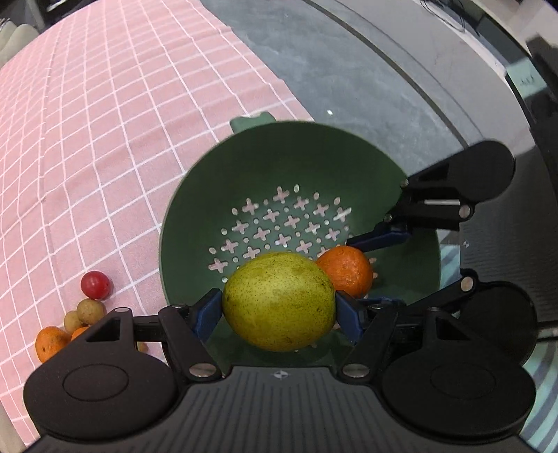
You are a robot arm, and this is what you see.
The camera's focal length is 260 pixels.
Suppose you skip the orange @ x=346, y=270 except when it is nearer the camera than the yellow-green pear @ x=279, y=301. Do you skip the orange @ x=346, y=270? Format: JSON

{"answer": "yes"}

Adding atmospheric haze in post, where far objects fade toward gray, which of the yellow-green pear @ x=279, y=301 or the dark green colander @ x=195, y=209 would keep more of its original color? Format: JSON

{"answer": "the yellow-green pear"}

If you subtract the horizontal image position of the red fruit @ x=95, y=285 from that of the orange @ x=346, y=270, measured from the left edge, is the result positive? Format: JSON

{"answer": "yes"}

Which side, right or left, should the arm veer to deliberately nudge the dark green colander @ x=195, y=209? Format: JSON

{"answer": "left"}

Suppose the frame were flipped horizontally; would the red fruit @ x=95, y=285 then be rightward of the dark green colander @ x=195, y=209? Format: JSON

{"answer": "yes"}

